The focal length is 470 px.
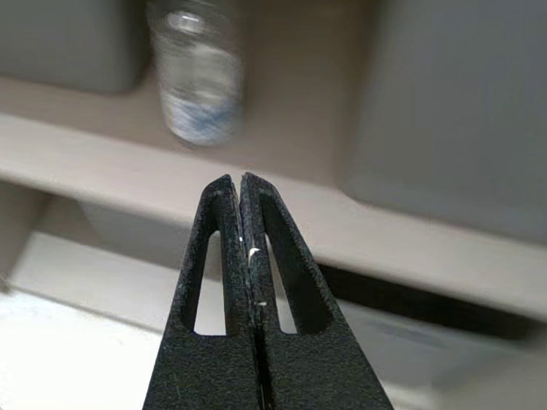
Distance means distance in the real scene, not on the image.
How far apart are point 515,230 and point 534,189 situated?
2.55 inches

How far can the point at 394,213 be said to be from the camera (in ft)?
1.438

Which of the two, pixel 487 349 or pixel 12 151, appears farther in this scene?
pixel 487 349

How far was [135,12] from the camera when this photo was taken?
40.9cm

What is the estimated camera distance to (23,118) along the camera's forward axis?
17.59 inches

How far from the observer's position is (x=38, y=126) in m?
0.444

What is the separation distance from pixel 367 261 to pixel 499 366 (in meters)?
0.289

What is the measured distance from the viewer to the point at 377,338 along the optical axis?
0.565 meters

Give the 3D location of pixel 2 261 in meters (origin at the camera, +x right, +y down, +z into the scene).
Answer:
(-0.457, 0.094, 0.717)

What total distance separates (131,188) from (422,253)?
267 millimetres

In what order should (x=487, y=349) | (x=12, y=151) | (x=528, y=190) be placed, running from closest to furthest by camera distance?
(x=528, y=190), (x=12, y=151), (x=487, y=349)

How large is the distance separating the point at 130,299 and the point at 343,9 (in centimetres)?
55.6

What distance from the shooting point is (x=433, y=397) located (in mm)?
755

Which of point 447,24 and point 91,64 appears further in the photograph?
point 91,64

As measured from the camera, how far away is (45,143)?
1.432 ft

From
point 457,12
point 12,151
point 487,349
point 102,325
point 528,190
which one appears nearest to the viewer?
point 457,12

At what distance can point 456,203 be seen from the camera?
0.395 metres

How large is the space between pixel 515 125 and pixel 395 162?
85mm

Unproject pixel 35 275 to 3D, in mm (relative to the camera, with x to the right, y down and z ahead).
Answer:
(-427, 126, 772)

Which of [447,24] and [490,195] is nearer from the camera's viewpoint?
[447,24]

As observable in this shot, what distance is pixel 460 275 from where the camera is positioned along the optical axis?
1.365ft

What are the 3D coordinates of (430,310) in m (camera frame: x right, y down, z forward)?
(0.180, 0.124, 0.581)

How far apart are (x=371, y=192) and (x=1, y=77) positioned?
1.320 feet
